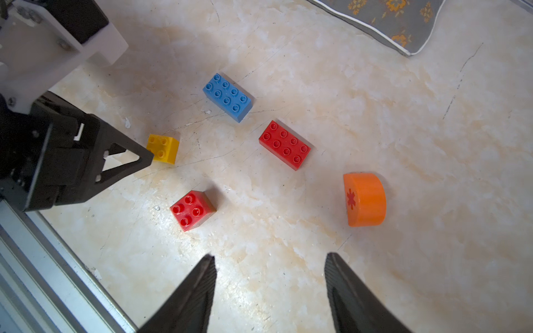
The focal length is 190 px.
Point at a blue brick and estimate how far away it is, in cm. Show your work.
Position in the image: (224, 95)
Endpoints: (219, 107), (235, 87)
Size in pixels = √((235 − 219)² + (107 − 87)²) = 26 px
Real size ≈ 3.4 cm
Depth = focal length × real size ÷ size in pixels = 190 × 3.4 ÷ 26 = 24.8 cm
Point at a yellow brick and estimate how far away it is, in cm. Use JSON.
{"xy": [161, 144], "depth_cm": 24.9}
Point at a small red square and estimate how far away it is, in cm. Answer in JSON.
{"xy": [193, 208], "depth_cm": 21.1}
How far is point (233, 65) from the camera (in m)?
0.291
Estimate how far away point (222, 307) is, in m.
0.231
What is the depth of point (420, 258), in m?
0.241
